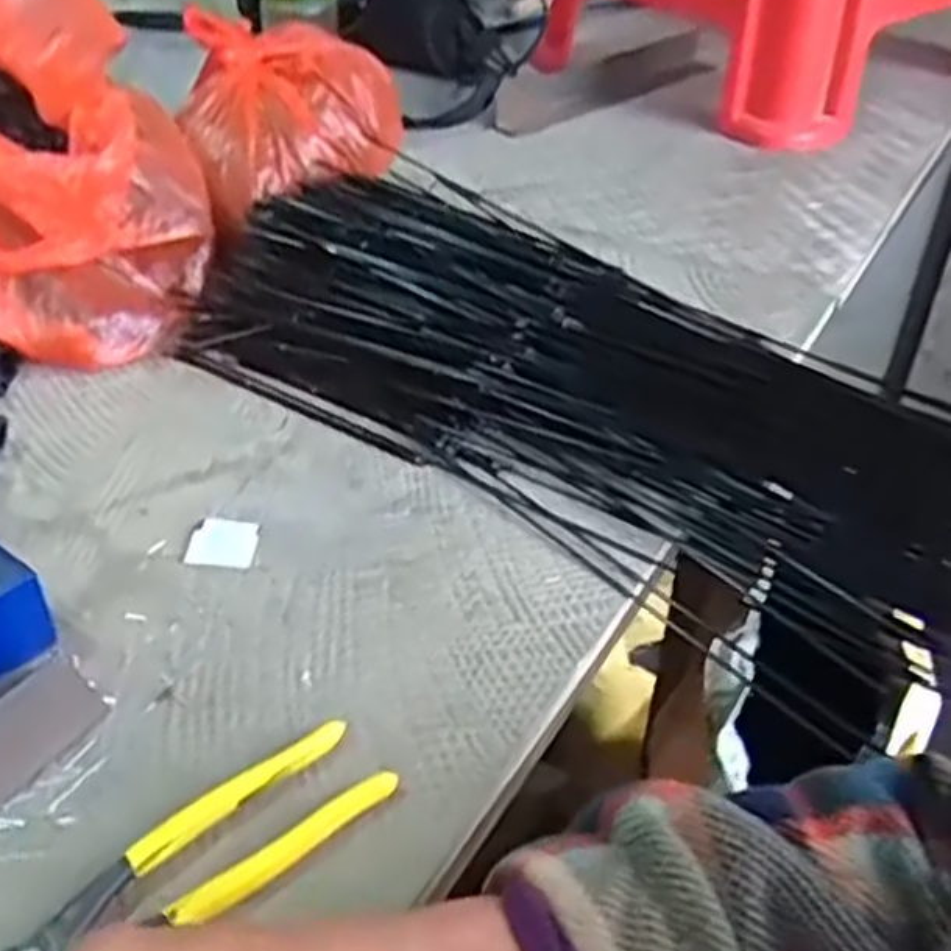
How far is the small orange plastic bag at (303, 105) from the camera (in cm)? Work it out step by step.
Edges: (221, 15), (221, 233)
Physical size ≈ 17.4 cm
Size in pixels = 233 - 15 = 218 px
Focal length ≈ 1030 px
Distance from the camera = focal length · physical size / size in pixels = 1030 · 17.4 / 218 = 82.2 cm
